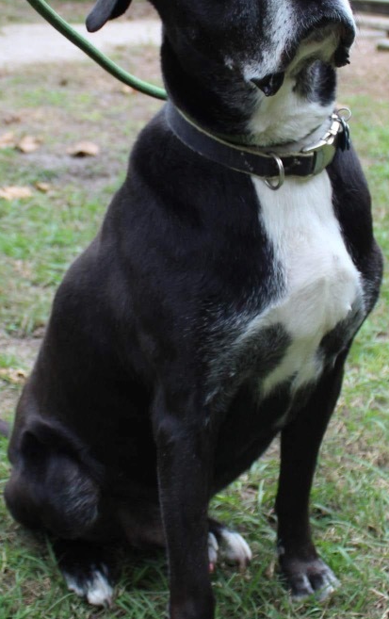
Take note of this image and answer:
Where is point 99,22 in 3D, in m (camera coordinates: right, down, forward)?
(-0.19, -0.57, 1.94)

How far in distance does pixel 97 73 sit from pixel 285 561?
5.30 m

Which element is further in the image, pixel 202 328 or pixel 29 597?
pixel 29 597

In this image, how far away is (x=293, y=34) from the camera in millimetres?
1847

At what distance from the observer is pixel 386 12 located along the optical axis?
934cm

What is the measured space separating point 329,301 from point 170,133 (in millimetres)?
493

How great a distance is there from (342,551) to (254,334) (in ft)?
2.56

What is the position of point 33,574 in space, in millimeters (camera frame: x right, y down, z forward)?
(-393, 645, 2396)

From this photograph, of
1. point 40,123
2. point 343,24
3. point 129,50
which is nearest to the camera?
point 343,24

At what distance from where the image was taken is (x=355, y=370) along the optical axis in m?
3.22

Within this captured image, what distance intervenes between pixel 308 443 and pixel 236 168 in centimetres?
71

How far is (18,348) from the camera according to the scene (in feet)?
11.3

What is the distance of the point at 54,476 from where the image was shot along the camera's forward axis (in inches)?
90.8

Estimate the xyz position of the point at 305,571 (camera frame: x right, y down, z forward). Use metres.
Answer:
(0.27, 0.63, 2.34)

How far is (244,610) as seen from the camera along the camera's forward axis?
7.51 feet

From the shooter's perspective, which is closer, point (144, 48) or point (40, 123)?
point (40, 123)

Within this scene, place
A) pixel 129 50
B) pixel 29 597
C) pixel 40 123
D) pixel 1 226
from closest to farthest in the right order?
pixel 29 597, pixel 1 226, pixel 40 123, pixel 129 50

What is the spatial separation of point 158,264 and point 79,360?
394 mm

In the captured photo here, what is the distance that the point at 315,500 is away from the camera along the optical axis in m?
2.66

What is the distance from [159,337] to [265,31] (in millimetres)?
635

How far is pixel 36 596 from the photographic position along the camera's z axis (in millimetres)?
2328

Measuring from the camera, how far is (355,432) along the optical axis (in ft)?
9.52

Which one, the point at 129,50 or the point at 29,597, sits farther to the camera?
the point at 129,50
